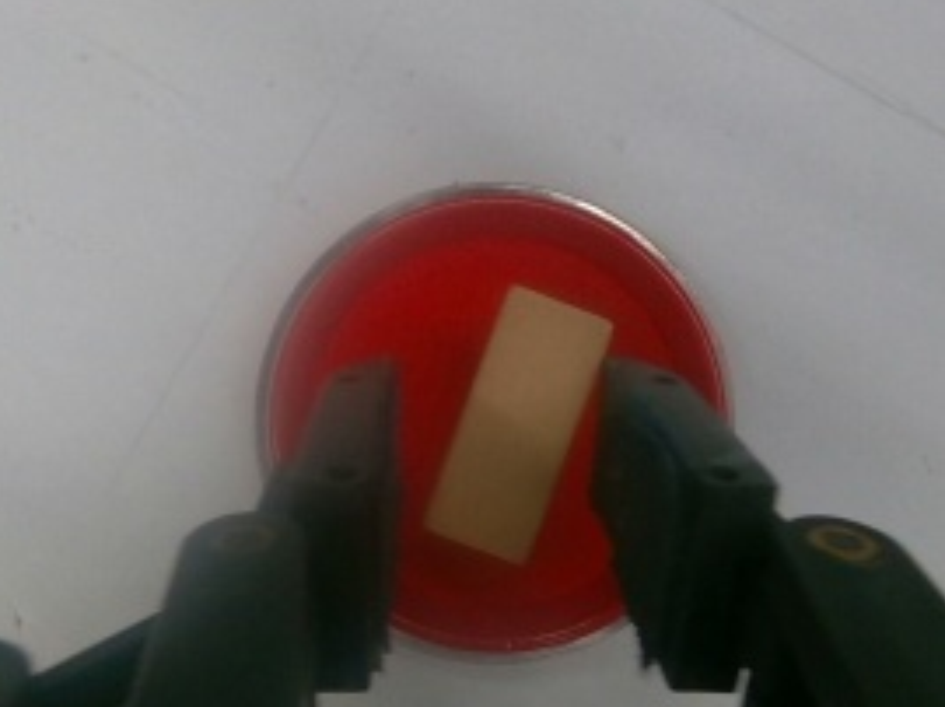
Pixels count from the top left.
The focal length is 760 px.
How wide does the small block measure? 1.4 cm
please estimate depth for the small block 9.8 cm
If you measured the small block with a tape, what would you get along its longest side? 3.5 cm
